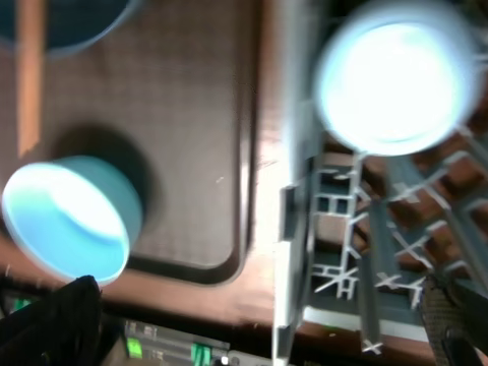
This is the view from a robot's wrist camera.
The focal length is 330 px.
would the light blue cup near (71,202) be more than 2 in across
Yep.
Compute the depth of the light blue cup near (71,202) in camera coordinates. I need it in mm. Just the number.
327
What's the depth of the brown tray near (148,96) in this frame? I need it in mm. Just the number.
259
